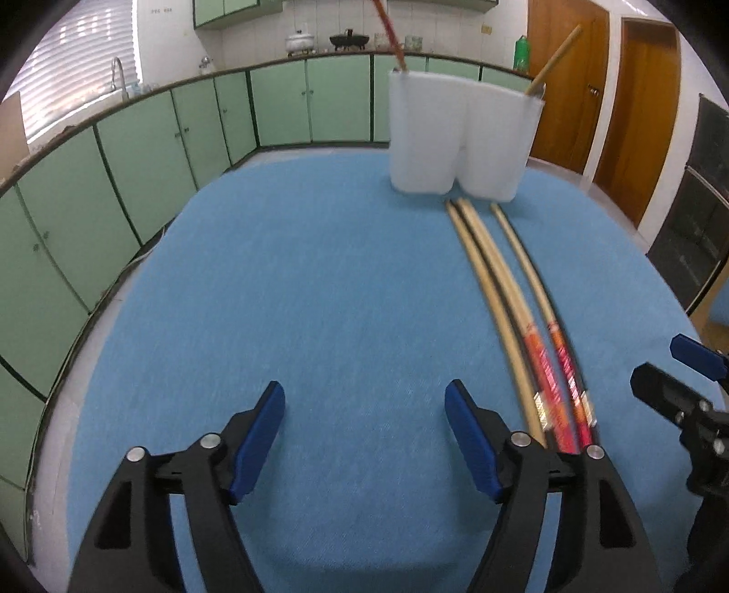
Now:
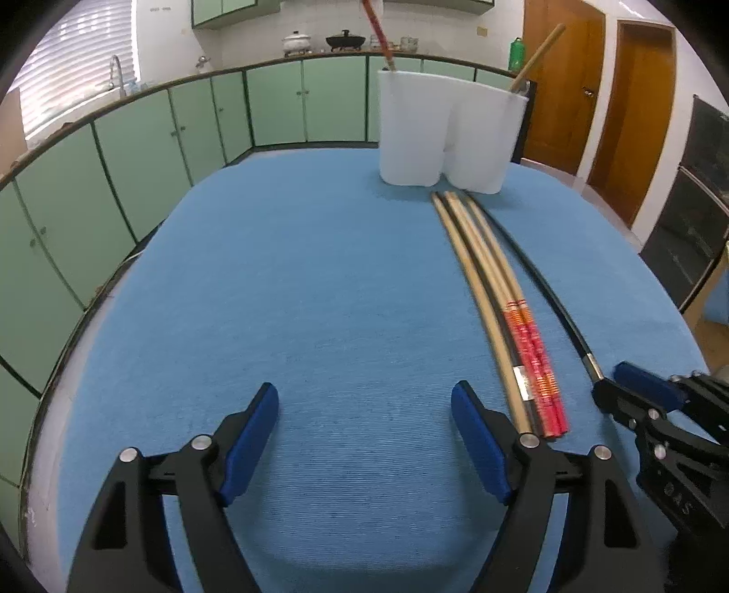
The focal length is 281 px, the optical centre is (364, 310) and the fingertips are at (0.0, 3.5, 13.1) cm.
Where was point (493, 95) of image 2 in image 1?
[508, 98]
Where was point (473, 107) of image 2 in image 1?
[486, 110]
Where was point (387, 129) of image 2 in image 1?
[399, 132]
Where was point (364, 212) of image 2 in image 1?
[375, 221]
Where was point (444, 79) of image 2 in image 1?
[458, 81]
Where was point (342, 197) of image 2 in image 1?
[351, 204]
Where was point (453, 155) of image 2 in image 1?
[465, 161]
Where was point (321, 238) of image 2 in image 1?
[331, 250]
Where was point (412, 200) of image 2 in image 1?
[425, 208]
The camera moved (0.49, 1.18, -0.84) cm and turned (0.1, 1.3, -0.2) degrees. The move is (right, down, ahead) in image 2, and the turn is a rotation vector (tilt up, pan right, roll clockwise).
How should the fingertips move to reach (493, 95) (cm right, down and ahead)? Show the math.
Match in image 1: (508, 98)
Lens distortion: too large to triangulate
Depth by eye ≈ 17.9 cm
Right of the camera ≈ 11.7 cm
Down from the camera ≈ -19.6 cm
Offset = (right, down, depth) - fingertips = (11.7, -19.6, 17.9) - (0.0, 3.5, 13.1) = (11.7, -23.1, 4.8) cm
Between the fingers? no
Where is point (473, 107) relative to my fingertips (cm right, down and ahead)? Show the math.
Match in image 1: (486, 110)
Lens distortion: too large to triangulate
Depth by eye ≈ 19.7 cm
Right of the camera ≈ 10.2 cm
Down from the camera ≈ -19.0 cm
Offset = (right, down, depth) - fingertips = (10.2, -19.0, 19.7) - (0.0, 3.5, 13.1) = (10.2, -22.5, 6.6) cm
Between the fingers? no
